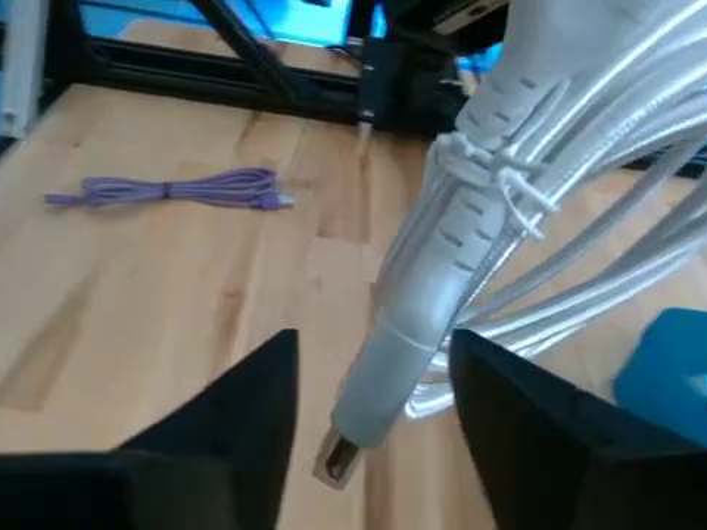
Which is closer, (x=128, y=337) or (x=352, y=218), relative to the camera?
(x=128, y=337)

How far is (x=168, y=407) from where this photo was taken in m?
0.265

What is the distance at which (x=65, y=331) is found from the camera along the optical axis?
28.6 cm

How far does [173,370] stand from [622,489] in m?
0.269

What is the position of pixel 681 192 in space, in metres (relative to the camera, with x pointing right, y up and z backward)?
(0.347, 0.077, -0.515)

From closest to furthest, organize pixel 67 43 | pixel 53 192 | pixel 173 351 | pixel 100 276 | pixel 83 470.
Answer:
pixel 83 470 → pixel 173 351 → pixel 100 276 → pixel 53 192 → pixel 67 43

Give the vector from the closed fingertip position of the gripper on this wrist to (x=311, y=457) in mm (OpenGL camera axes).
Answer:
(-30, -87, -151)

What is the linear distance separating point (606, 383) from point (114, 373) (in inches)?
12.47

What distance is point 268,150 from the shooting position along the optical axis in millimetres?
448

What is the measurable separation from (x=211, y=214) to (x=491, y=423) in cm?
33.2

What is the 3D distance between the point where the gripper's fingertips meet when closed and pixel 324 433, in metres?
0.181

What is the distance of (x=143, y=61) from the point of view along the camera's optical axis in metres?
0.498

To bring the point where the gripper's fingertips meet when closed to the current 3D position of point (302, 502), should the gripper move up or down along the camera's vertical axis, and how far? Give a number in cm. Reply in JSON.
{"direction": "down", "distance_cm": 10.4}

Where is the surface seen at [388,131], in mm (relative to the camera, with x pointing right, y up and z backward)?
(36, 140, -504)

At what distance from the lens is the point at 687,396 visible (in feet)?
0.851

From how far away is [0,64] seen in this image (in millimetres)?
463

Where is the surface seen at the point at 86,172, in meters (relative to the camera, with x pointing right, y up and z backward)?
(-0.223, 0.077, -0.387)

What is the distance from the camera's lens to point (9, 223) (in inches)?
13.26

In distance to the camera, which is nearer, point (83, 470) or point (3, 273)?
point (83, 470)

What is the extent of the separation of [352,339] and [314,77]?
331 millimetres

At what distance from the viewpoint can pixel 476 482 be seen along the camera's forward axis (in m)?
0.267

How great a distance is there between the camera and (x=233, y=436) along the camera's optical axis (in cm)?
6.1

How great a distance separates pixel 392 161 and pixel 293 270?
0.178 metres

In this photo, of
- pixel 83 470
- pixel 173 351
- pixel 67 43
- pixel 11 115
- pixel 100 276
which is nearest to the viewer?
pixel 83 470

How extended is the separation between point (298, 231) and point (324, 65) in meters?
0.293

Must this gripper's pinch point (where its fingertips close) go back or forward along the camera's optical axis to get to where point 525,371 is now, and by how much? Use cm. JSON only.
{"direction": "back", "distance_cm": 2.7}

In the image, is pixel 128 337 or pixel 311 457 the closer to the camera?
pixel 311 457
